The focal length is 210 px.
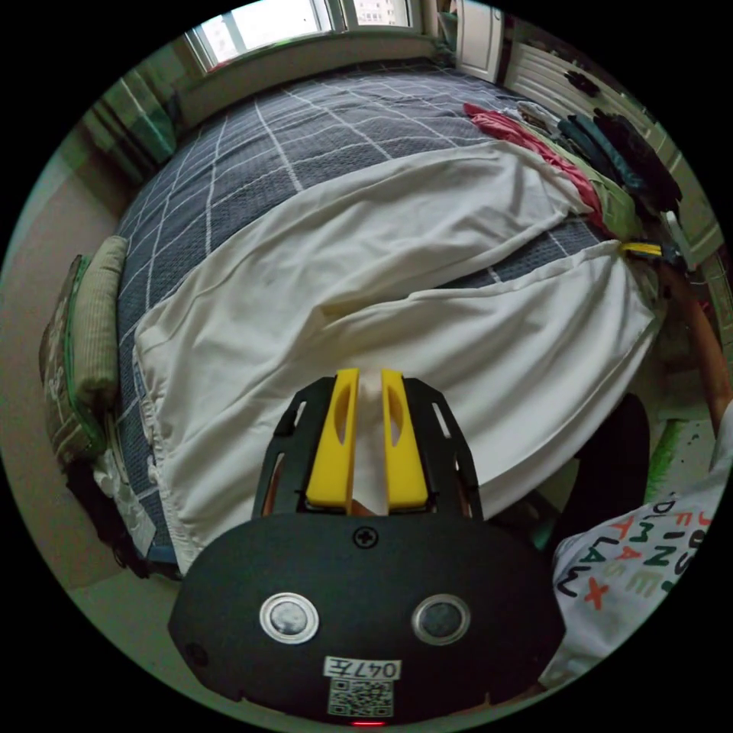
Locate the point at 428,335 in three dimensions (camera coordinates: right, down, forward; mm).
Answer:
(62, -37, 215)

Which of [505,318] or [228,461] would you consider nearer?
[228,461]

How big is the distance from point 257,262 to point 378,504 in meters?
0.333

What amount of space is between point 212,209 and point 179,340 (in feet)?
0.988

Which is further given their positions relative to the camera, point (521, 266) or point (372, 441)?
point (521, 266)

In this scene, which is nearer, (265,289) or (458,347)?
(458,347)

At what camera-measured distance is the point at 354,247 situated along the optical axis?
9.78 inches

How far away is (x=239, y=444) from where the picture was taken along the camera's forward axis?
7.76 inches

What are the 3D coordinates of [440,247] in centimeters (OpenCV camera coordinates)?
(8.3, -14.3, 21.6)

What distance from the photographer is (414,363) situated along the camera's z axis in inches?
8.28

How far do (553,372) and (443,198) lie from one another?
0.998 ft

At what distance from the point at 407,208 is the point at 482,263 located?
135 millimetres

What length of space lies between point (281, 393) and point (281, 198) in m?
0.321

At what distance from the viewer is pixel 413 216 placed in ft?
0.843

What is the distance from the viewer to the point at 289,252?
0.826ft

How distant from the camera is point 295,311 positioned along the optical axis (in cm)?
23.7

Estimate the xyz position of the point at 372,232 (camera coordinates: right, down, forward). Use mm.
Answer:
(5, -186, 253)

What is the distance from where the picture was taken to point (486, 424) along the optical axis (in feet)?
0.676

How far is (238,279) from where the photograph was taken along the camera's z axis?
0.810 ft

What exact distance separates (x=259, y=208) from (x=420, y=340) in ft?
1.137

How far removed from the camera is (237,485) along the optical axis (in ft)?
0.625
